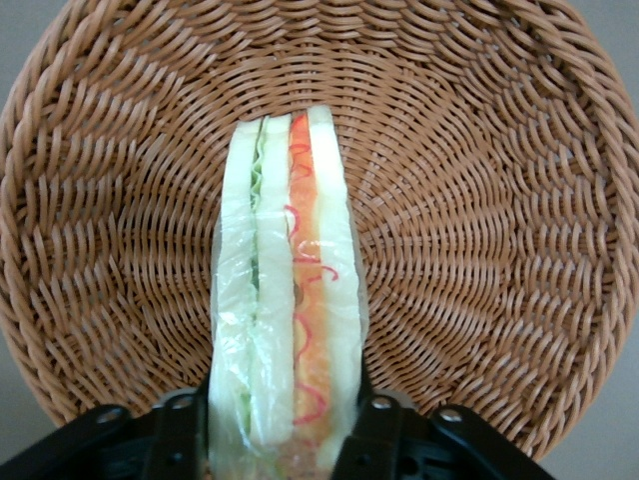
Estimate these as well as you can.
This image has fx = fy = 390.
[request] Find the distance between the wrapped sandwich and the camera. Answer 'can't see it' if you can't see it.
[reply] 131 millimeters
